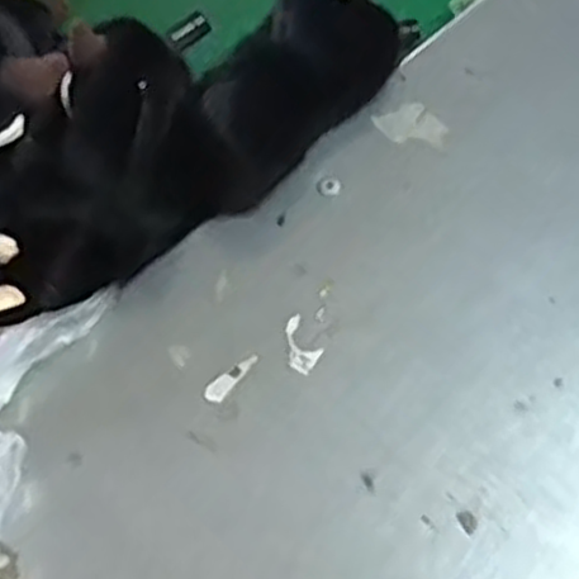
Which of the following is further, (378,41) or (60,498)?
(378,41)

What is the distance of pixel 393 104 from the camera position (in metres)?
0.432

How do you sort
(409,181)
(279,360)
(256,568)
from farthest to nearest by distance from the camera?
(409,181)
(279,360)
(256,568)

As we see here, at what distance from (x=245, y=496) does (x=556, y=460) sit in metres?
0.112

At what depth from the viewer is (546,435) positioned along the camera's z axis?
0.358 meters

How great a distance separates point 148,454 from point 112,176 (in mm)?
99

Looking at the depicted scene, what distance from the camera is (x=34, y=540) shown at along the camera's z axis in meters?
0.336

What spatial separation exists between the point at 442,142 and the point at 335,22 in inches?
2.78

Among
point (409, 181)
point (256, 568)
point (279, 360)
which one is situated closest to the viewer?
point (256, 568)

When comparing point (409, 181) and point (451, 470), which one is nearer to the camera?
point (451, 470)

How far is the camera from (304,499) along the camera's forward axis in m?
0.347

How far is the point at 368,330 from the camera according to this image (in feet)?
1.243

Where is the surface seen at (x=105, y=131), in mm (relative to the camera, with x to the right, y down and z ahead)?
(-67, -58, 357)

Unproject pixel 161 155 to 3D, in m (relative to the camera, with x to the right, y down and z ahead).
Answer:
(-0.047, -0.050, 0.359)

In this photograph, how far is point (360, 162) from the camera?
416 mm

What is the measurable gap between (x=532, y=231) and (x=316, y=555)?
0.519ft

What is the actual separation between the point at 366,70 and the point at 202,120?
0.314 ft

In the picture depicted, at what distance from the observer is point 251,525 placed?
13.49 inches

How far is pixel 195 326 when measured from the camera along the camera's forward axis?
378 millimetres

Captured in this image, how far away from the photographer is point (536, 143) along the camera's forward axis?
424mm

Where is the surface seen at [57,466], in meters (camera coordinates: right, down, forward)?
(-0.080, 0.061, 0.348)

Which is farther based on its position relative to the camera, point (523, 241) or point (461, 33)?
point (461, 33)

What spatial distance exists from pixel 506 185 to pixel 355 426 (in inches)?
5.00
